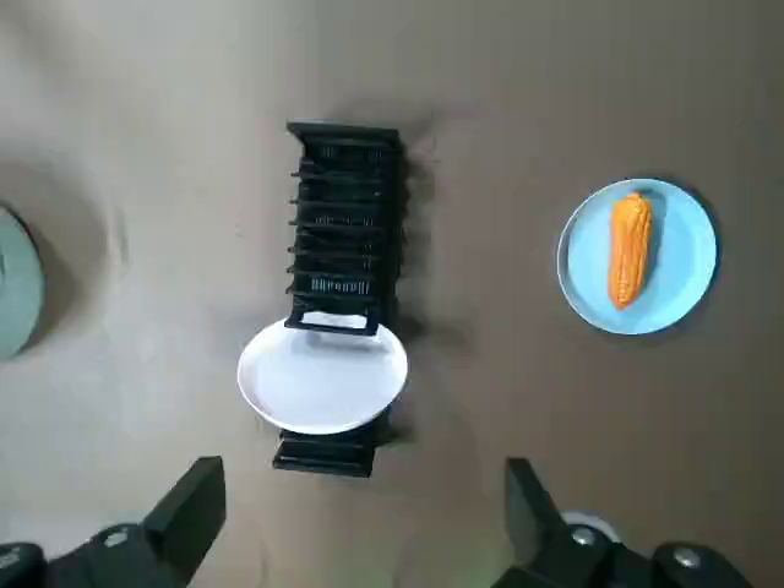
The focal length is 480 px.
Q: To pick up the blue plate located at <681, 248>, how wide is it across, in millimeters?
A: 187
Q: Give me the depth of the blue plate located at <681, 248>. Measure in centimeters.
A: 57
